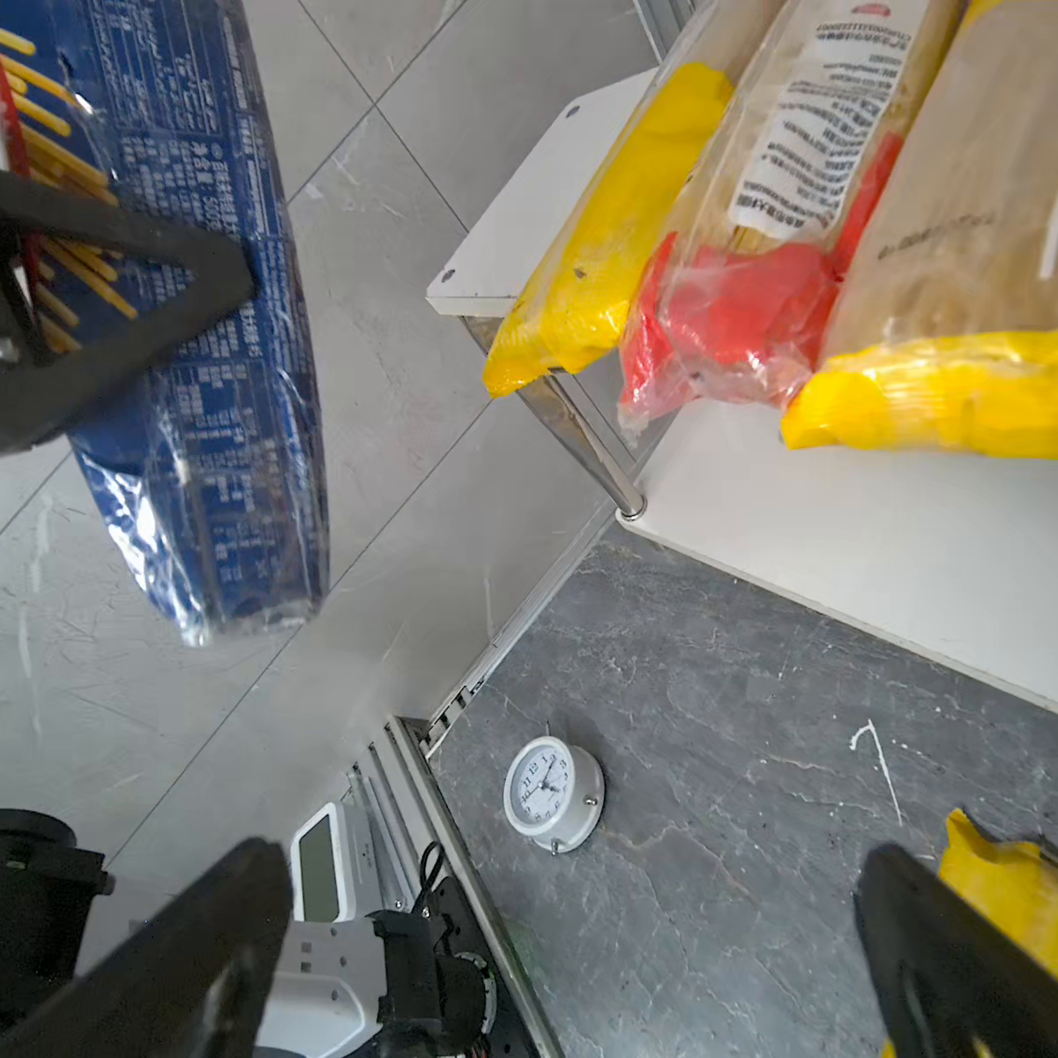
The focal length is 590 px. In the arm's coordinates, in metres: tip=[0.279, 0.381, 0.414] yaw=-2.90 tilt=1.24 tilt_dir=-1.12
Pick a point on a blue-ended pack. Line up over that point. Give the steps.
Blue-ended pack: pixel (129, 85)
Spot straight below the gripper: (915, 1014)
Gap right in the image ≈ -0.076 m
Gap up in the image ≈ 0.173 m
Image right, in the arm's axes = (cos(yaw), sin(yaw)) = (cos(-2.90), sin(-2.90)) = (-0.971, -0.239)
Image up, in the arm's axes = (-sin(yaw), cos(yaw)) = (0.239, -0.971)
Move = gap right × image right + gap up × image up = -0.076 × (-0.971, -0.239) + 0.173 × (0.239, -0.971) = (0.115, -0.150) m
Target = tip + move = (0.279, 0.381) + (0.115, -0.150) = (0.394, 0.231) m
Distance to move = √(0.115² + (-0.150)²) = 0.189 m
Lined up before moving (within 0.02 m)? 0.189 ≥ 0.02, so no
